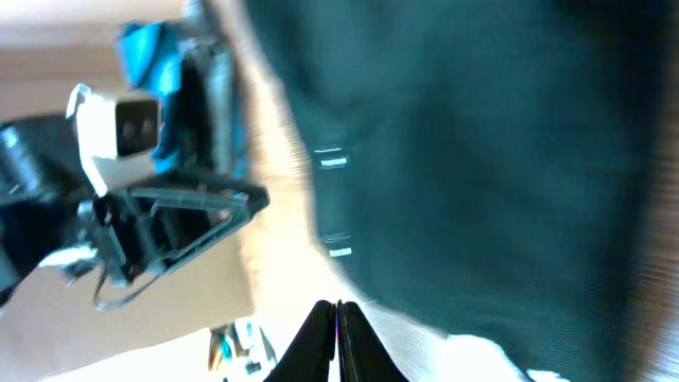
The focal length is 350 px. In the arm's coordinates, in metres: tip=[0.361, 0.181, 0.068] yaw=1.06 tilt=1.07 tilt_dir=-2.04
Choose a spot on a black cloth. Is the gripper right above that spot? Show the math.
Black cloth: at (480, 100)
Spot straight below the gripper: (476, 257)
Gap right in the picture ≈ -0.010 m
Gap up in the picture ≈ 0.051 m
Picture right, in the arm's axes = (cos(yaw), sin(yaw)) = (cos(1.06), sin(1.06)) = (0.489, 0.872)
Picture up, in the arm's axes = (-sin(yaw), cos(yaw)) = (-0.872, 0.489)
Move = gap right · picture right + gap up · picture up = -0.010 · (0.489, 0.872) + 0.051 · (-0.872, 0.489) = (-0.049, 0.016) m
Target = tip + move = (0.361, 0.181) + (-0.049, 0.016) = (0.312, 0.197) m
Distance to move = √((-0.049)² + 0.016²) = 0.052 m
Lined up (within 0.02 m)? 0.052 ≥ 0.02, so no
